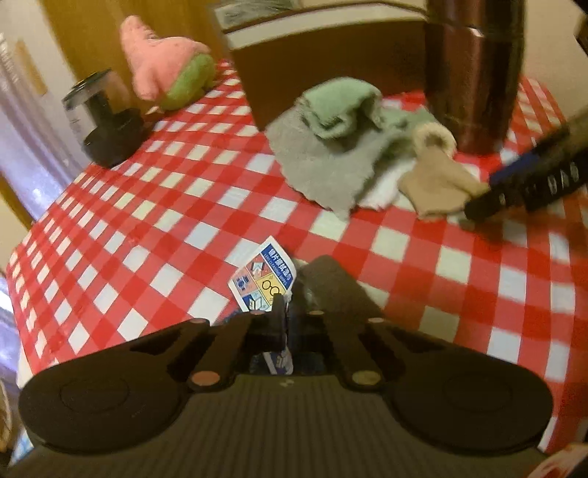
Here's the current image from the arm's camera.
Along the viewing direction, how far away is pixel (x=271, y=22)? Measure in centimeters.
About 41.2 cm.
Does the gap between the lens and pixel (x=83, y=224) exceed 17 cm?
Yes.
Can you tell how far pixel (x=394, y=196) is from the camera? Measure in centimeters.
The depth is 22.8 cm.
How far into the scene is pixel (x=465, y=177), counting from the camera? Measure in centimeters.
The depth is 19.1 cm.
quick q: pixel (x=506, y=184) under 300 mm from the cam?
Yes.
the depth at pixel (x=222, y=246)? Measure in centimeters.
It's 24.3 cm away.
